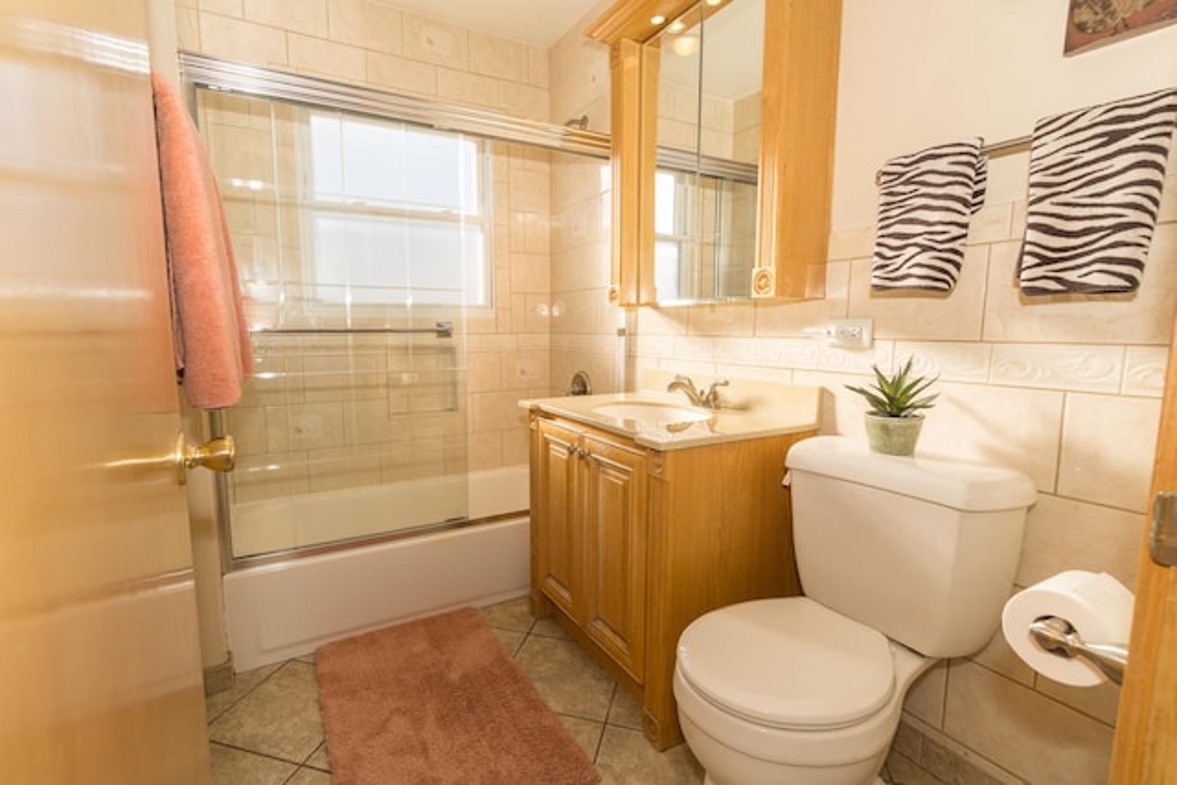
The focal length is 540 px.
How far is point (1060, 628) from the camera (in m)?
0.69
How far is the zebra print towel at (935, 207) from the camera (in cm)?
117.7
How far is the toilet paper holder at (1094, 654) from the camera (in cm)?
56.5
